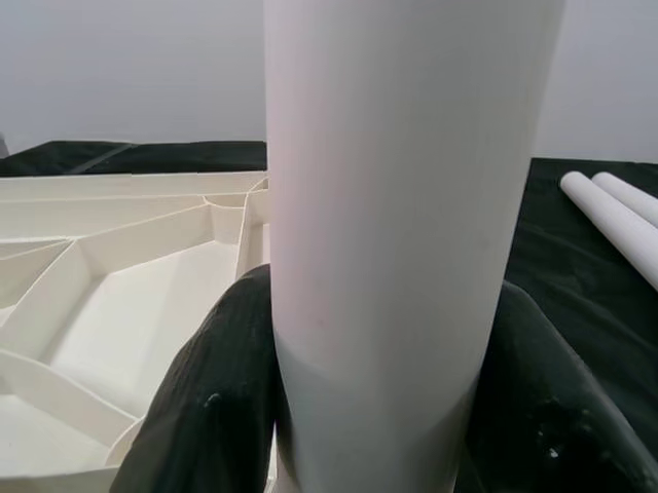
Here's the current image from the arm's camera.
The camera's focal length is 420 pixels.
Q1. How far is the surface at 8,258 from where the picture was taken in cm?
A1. 29.0

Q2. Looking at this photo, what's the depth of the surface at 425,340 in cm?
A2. 5.6

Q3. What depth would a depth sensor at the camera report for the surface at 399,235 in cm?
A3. 5.3

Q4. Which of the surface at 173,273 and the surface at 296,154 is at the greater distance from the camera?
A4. surface at 173,273

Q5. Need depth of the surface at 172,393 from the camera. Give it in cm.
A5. 5.7

